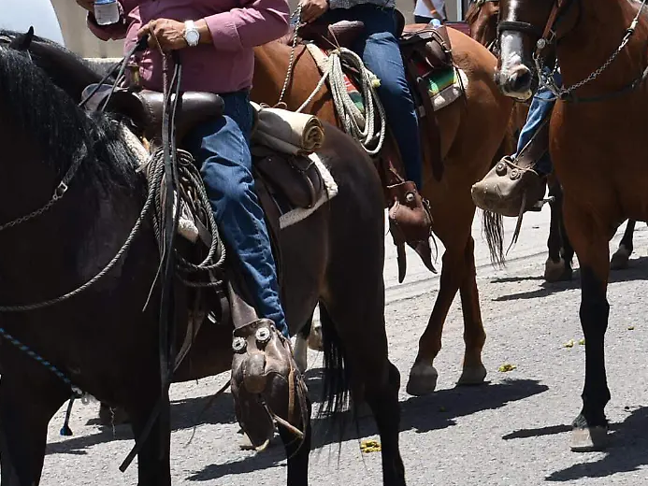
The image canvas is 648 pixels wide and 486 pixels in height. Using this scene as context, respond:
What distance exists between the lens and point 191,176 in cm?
669

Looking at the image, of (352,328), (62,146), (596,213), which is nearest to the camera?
(62,146)

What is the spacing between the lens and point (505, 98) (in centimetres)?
1153

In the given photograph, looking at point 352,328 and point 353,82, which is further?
point 353,82

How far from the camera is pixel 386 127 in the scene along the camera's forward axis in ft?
33.9

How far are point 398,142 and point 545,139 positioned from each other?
111 cm

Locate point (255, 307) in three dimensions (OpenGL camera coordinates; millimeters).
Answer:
(-222, -208, -6583)

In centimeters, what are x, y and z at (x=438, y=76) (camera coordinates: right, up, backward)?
(62, 90, -1084)

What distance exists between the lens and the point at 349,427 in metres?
9.18

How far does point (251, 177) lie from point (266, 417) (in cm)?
87

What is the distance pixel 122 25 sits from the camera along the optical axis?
8099mm

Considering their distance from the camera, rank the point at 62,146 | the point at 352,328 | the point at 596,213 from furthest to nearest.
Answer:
the point at 596,213 → the point at 352,328 → the point at 62,146

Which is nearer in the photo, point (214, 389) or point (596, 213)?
point (596, 213)

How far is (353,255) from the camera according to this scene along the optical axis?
7446 millimetres

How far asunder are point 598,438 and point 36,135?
11.2ft

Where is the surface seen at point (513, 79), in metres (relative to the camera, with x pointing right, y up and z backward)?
(0.76, 0.65, -8.02)

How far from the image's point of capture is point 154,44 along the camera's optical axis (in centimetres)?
675

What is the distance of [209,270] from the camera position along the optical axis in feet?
21.5

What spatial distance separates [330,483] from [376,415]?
1.27 meters

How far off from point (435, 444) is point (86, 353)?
308cm

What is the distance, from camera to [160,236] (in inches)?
256

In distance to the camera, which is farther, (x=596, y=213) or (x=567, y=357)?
(x=567, y=357)

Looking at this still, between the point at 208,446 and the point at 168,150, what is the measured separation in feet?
10.4
